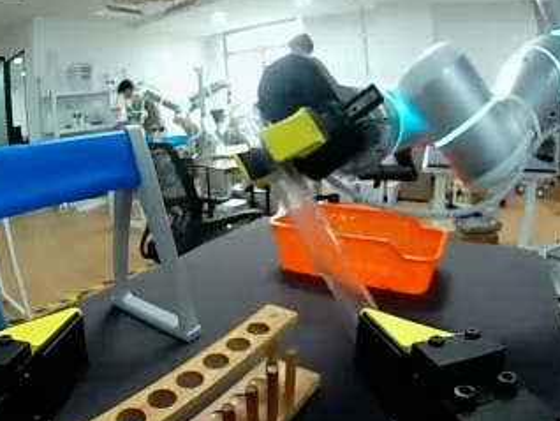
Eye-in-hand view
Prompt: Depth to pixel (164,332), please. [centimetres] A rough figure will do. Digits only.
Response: 47

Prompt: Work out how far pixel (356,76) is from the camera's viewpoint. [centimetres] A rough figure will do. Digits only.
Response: 500

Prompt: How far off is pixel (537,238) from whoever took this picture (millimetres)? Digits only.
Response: 2483

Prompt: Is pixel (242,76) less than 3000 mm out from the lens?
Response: no

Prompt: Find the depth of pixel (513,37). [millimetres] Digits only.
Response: 3813

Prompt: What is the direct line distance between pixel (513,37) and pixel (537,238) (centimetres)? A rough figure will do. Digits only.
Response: 292

